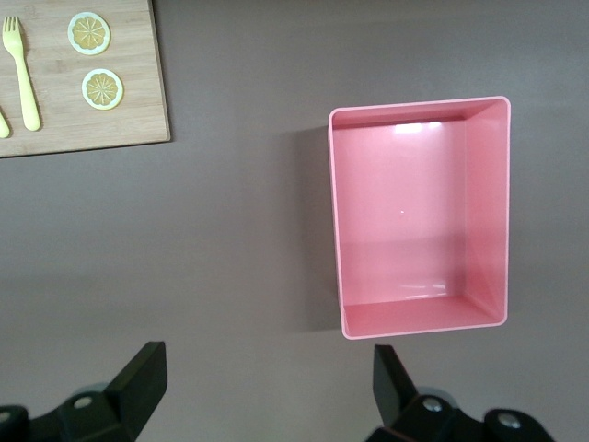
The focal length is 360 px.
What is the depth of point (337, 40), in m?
0.54
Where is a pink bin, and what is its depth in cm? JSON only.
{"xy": [420, 169], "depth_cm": 57.5}
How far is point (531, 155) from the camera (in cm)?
57.5
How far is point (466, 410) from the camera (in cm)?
64.6
